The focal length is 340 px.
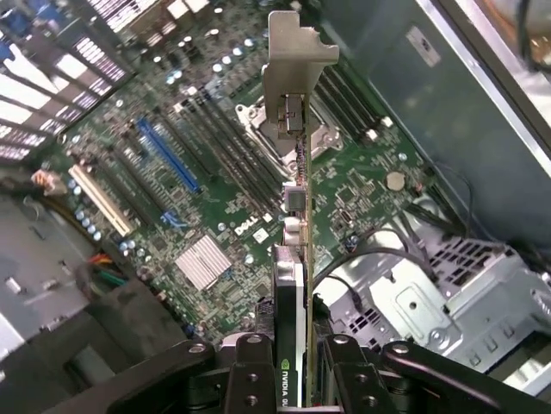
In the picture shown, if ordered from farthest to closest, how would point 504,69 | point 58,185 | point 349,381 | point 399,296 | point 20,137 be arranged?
point 58,185 > point 20,137 > point 399,296 > point 504,69 > point 349,381

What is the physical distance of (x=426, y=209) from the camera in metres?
0.377

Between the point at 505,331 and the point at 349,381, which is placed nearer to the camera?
the point at 349,381

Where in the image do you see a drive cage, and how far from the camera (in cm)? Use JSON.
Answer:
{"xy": [431, 303], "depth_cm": 28.1}

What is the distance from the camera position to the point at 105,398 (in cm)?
7.6

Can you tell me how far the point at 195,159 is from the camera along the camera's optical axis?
34.2 centimetres

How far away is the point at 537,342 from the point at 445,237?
130 millimetres

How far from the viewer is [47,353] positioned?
211 mm

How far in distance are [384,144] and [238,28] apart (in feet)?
0.637

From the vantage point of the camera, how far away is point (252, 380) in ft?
0.269

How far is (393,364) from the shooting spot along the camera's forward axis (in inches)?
3.72

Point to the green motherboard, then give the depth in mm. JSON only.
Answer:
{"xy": [371, 186], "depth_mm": 359}

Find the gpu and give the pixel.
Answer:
[297,197]

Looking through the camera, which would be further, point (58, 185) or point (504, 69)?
point (58, 185)

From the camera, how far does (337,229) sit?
35.2 cm

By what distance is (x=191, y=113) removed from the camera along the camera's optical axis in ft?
1.138

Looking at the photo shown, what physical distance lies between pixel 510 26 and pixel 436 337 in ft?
1.116

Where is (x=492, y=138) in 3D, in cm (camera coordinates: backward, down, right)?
(-24.0, -5.2, 15.6)

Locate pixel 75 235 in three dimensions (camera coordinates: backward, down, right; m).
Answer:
(-0.338, 0.025, -0.200)

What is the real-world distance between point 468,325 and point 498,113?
17.4 cm
